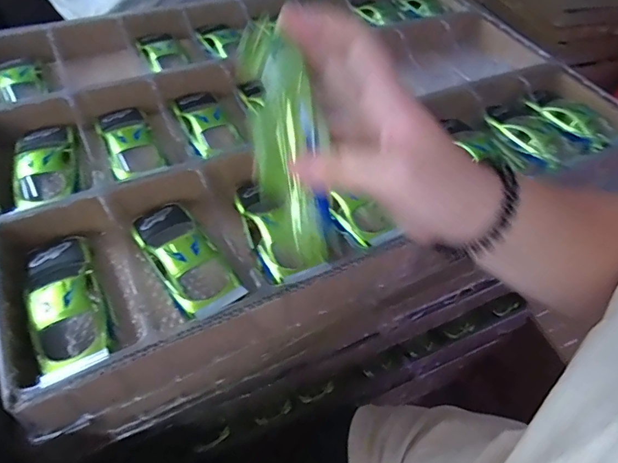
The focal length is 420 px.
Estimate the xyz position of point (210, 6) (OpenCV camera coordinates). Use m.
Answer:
(-0.133, -0.304, 0.570)

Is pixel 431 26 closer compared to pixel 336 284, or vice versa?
pixel 336 284

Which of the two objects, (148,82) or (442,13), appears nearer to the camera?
(148,82)

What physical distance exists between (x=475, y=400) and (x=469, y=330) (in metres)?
0.49

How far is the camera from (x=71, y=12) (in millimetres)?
765

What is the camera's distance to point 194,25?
1.898ft

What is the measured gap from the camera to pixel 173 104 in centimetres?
46.3

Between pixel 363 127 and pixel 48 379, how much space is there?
24.6 centimetres

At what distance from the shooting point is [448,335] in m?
0.65

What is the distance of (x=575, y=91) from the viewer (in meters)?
0.53

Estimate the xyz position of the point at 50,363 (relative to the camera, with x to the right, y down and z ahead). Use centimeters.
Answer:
(-17.1, 8.8, 28.4)

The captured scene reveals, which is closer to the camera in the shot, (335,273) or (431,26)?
(335,273)

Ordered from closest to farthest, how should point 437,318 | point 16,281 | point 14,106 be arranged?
point 16,281, point 14,106, point 437,318

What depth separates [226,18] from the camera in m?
0.58

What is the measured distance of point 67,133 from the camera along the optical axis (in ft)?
1.39

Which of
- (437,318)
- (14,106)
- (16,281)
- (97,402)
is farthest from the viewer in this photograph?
(437,318)

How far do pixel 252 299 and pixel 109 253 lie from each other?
15.1cm

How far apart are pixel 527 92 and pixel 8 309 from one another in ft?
1.89

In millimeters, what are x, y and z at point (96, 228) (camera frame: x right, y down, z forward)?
(-187, -3, 375)

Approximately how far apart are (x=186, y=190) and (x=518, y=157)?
1.174ft

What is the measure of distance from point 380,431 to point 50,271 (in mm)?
337

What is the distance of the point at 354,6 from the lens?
2.098 feet

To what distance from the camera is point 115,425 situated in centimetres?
32.8
